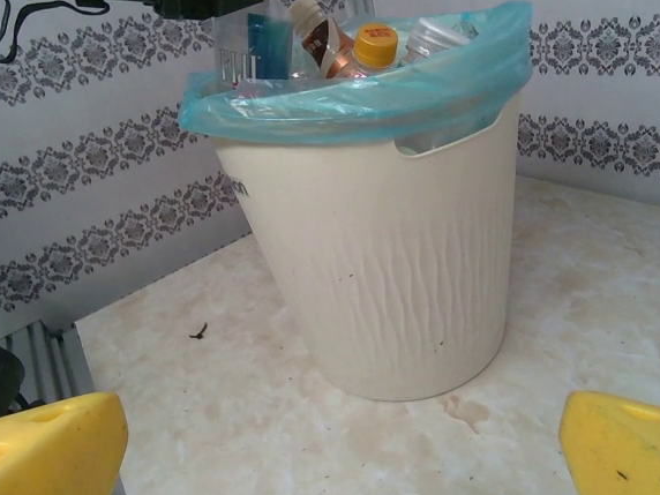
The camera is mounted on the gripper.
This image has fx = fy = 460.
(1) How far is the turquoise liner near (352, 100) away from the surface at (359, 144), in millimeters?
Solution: 27 millimeters
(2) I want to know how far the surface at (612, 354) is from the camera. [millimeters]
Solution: 415 millimeters
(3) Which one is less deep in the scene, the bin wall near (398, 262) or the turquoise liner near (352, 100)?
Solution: the turquoise liner
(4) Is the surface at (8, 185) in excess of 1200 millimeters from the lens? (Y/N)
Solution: N
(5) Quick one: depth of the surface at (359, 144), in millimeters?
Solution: 277 millimeters
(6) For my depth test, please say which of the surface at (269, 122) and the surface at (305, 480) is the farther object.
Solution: the surface at (305, 480)
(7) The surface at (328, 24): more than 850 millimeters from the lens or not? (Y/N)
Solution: N
